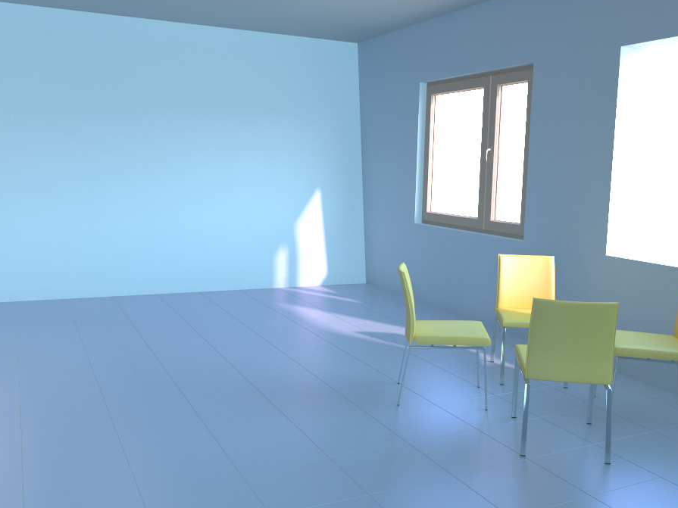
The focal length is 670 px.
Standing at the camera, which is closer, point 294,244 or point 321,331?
point 321,331

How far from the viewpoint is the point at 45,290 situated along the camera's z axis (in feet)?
19.3

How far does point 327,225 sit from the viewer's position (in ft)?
22.5

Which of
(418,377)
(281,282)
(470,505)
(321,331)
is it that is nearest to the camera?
(470,505)

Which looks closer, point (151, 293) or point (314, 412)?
point (314, 412)

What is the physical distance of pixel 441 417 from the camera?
3.33 metres

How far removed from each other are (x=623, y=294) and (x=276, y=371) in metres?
2.15

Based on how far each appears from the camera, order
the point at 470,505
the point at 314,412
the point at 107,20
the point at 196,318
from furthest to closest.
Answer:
the point at 107,20, the point at 196,318, the point at 314,412, the point at 470,505

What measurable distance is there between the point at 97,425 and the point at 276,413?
835mm

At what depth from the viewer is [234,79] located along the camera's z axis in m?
6.45

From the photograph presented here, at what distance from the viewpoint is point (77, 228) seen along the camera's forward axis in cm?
591

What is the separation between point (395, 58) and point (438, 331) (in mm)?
3616

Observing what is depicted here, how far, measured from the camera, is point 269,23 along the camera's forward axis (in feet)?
20.2

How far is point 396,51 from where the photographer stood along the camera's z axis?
20.8 feet

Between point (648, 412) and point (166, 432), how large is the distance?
2420 mm

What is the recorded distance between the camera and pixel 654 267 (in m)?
3.84

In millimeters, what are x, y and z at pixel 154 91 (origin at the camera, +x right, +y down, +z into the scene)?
(-1682, -1483, 6126)

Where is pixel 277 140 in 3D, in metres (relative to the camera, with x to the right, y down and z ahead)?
(-0.61, -1.12, 6.64)

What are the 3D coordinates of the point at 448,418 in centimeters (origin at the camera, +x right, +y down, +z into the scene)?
(54, 81, 332)

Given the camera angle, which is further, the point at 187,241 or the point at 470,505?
the point at 187,241

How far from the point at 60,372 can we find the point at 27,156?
2.54m

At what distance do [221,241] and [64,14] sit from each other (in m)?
2.39

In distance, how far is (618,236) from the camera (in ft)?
13.7
